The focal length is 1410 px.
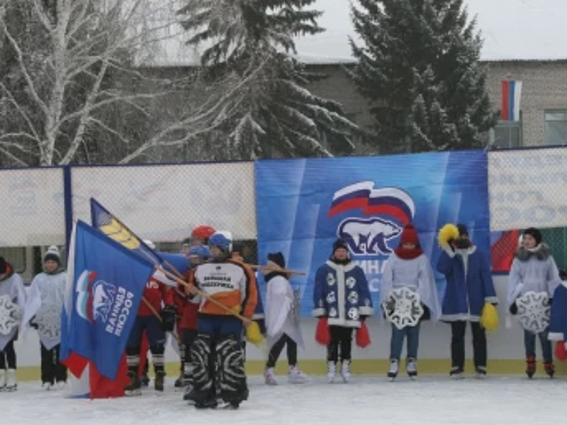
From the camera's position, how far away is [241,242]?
17.1 meters

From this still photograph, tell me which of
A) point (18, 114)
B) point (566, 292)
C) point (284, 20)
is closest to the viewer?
point (566, 292)

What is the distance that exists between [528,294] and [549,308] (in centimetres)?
27

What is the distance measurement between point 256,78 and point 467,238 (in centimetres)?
1691

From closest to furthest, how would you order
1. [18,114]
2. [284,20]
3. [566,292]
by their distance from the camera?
[566,292] → [18,114] → [284,20]

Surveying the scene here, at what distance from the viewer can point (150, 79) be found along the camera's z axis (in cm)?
2991

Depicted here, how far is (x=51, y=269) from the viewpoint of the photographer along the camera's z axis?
51.2ft

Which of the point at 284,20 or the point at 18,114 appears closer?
the point at 18,114

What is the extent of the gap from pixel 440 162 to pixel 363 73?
21425 millimetres

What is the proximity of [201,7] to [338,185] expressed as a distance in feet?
42.1

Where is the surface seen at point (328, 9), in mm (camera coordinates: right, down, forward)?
(1402, -6319, 44153)

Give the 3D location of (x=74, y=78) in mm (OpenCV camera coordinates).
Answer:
(-4334, -2795, 29297)

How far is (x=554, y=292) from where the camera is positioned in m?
14.8

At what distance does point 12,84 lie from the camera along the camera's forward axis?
94.1 ft

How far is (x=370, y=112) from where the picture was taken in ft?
126

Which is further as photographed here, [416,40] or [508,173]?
[416,40]

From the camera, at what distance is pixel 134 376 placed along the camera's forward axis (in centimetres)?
1417

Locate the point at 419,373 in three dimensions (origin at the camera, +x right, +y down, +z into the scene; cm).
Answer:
(155, 183, 1617)

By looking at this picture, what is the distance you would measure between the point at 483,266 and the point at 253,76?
16.5 metres

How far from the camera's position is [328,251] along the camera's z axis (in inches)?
648

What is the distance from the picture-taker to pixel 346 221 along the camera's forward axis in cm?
1647

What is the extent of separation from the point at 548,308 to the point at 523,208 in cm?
149

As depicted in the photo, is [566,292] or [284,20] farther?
[284,20]
